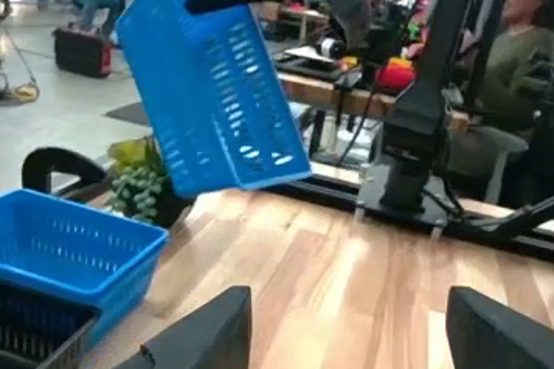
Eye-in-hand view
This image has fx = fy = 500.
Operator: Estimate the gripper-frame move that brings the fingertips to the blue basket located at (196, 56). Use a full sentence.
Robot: The end effector reaches the blue basket located at (196, 56) with its fingertips after moving 9.7 cm left, 4.6 cm up and 29.6 cm forward.
